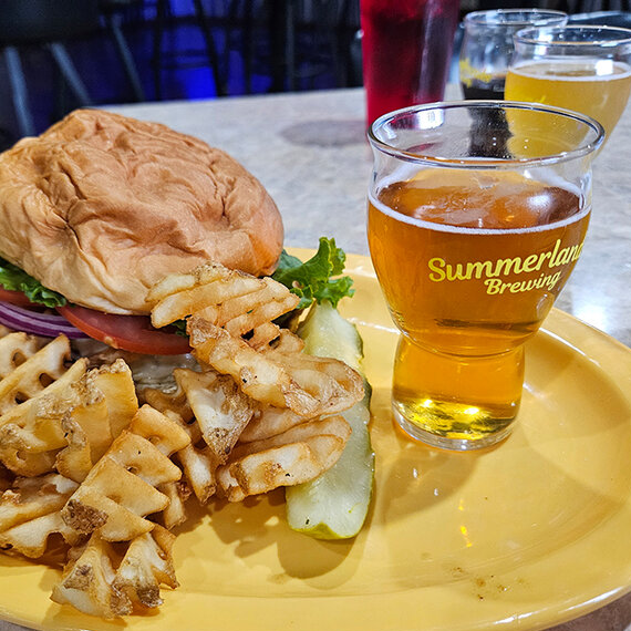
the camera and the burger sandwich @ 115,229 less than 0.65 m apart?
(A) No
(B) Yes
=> B
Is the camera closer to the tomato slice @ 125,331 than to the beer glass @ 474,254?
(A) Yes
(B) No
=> B
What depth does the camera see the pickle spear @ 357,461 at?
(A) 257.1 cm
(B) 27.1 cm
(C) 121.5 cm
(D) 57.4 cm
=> B
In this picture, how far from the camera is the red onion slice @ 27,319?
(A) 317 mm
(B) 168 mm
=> A
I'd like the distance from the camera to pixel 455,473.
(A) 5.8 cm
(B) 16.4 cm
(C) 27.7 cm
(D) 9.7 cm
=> C
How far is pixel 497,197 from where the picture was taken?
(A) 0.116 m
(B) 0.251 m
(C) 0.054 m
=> B
